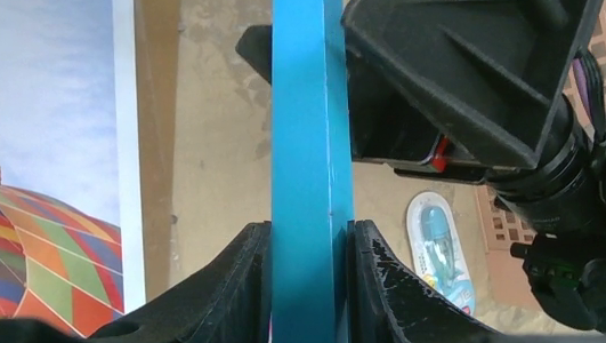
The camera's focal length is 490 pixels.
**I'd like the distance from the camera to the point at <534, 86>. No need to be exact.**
Around 7 inches.

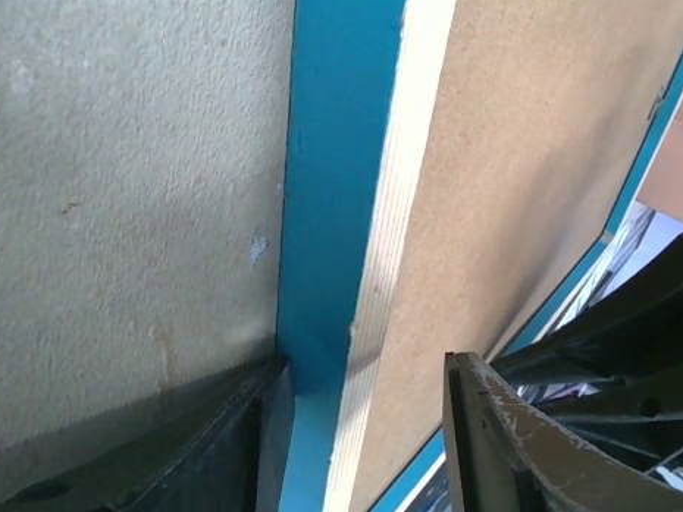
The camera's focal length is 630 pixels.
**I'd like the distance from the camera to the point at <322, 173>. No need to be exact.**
Around 4 inches.

